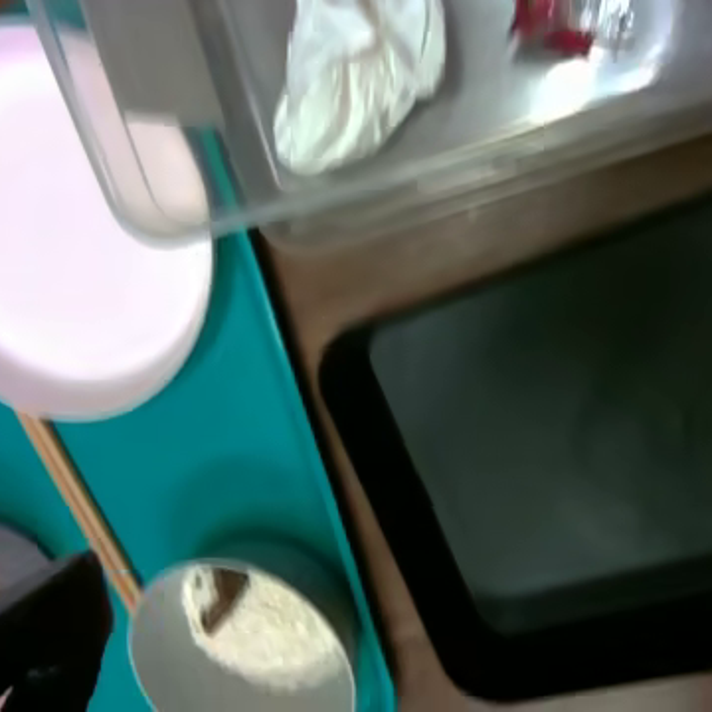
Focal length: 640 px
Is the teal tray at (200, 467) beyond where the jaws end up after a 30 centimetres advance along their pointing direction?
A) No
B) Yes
A
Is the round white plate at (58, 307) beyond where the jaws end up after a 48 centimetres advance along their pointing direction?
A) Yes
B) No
B
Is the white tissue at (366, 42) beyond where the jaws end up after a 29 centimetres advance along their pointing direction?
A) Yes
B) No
B
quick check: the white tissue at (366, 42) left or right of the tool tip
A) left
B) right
A
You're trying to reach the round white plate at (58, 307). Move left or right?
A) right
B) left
B
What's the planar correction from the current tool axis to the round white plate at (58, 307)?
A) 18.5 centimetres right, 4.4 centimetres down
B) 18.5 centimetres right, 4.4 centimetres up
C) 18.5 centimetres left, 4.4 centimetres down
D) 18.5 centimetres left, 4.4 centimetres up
C
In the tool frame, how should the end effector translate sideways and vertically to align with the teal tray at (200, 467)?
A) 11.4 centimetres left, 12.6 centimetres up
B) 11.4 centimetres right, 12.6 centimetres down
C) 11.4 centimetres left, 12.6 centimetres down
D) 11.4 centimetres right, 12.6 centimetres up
C
